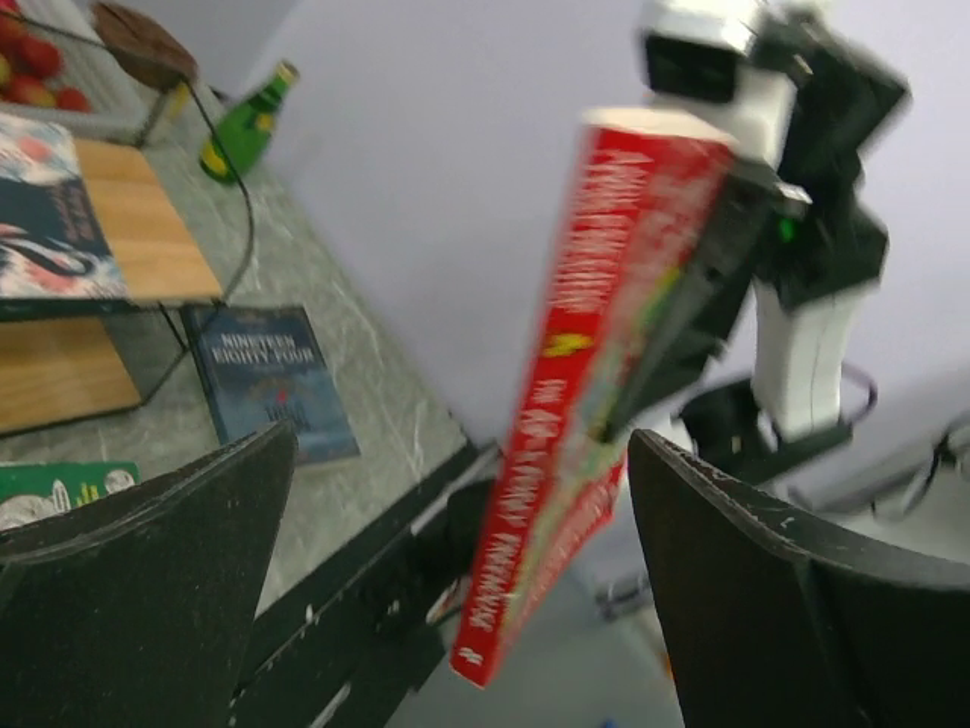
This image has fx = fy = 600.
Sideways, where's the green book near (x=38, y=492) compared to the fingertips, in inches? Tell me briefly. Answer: Roughly 12.2 in to the left.
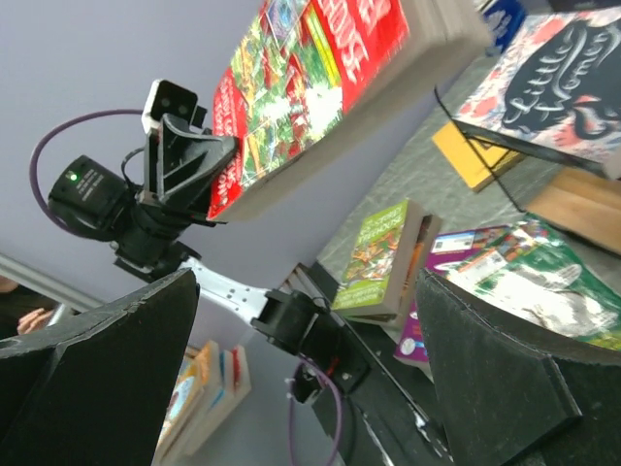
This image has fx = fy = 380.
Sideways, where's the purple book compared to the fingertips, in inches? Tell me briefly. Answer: Roughly 7.7 in to the right.
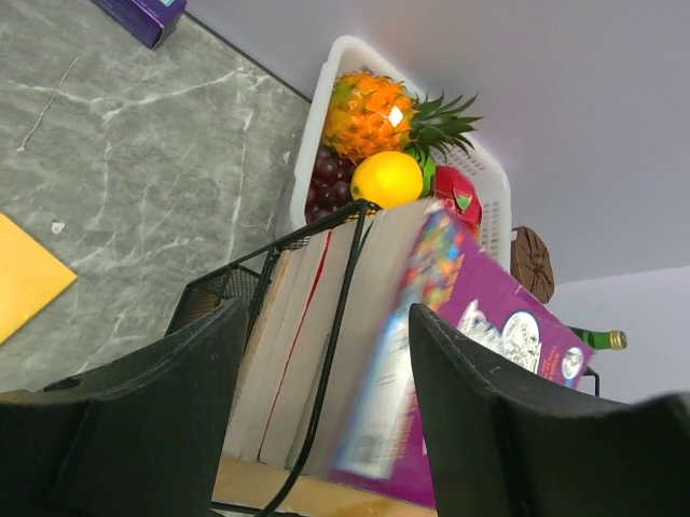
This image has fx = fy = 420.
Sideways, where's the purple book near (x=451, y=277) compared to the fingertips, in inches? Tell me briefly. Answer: Roughly 2.3 in to the right.
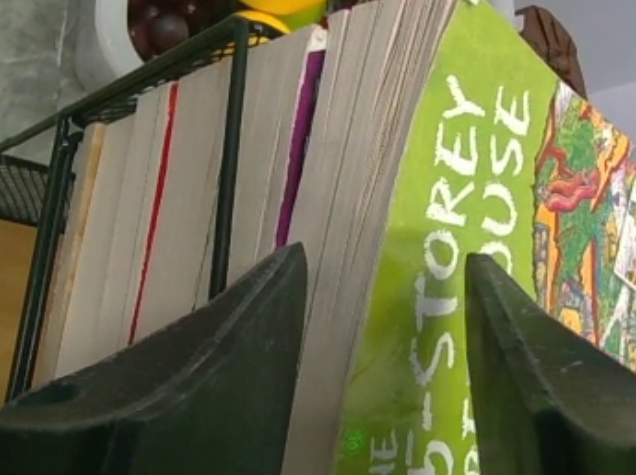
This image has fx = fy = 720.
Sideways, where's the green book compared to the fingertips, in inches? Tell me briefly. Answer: Roughly 0.7 in to the right.
